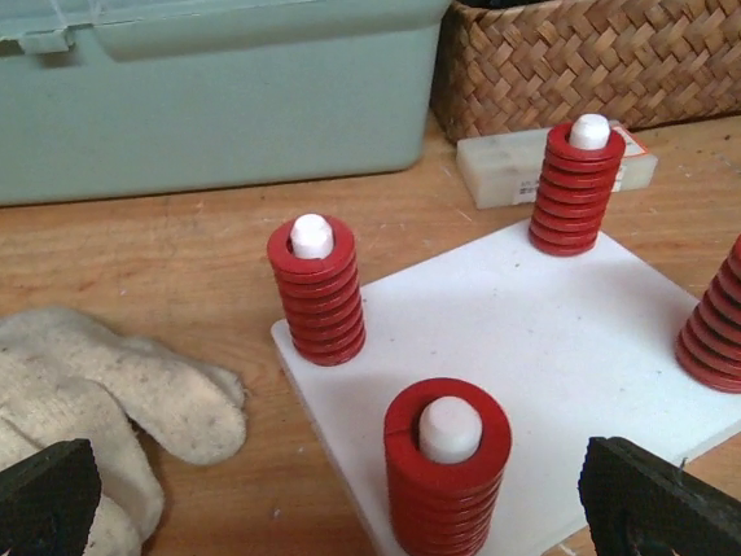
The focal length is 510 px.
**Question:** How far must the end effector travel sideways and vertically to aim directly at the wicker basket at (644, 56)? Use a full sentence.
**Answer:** Aiming the tool tip at the wicker basket at (644, 56) without moving forward requires 168 mm to the right and 67 mm up.

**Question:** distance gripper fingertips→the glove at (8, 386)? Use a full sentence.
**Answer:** The straight-line distance between the gripper tips and the glove at (8, 386) is 132 mm.

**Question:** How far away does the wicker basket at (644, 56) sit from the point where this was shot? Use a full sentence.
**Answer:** Looking through the camera, the wicker basket at (644, 56) is about 277 mm away.

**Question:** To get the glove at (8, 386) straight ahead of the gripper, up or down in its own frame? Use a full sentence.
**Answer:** For pointing at the glove at (8, 386), the required vertical shift in the tool frame is down.

